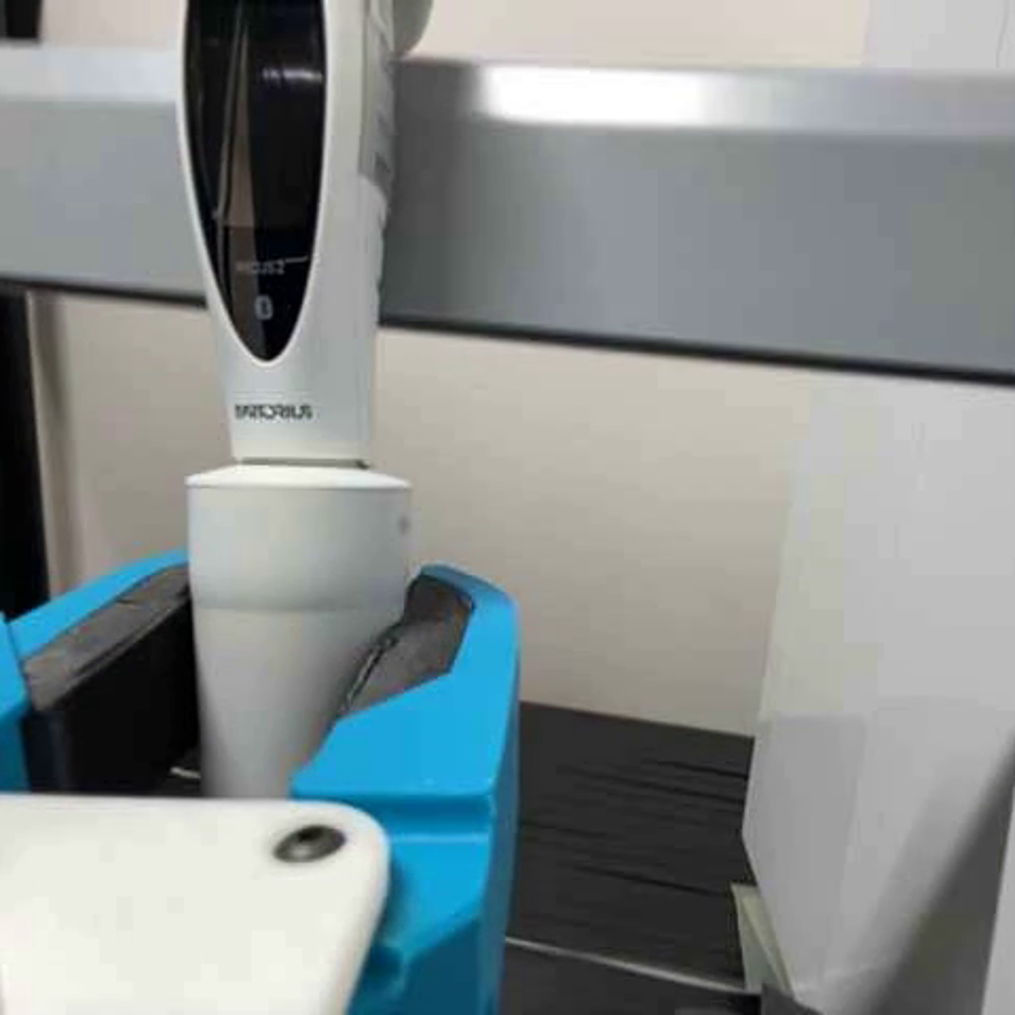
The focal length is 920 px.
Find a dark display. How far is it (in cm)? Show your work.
Location: (252, 51)
Edges: (195, 180), (320, 180)
Apparent span = 320 - 195 = 125 px
Physical span ~ 1.5 cm
Depth = focal length * physical span / apparent span = 920 * 1.5 / 125 = 11.0 cm
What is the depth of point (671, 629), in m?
0.812
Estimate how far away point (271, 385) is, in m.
0.111
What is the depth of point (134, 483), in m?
0.905
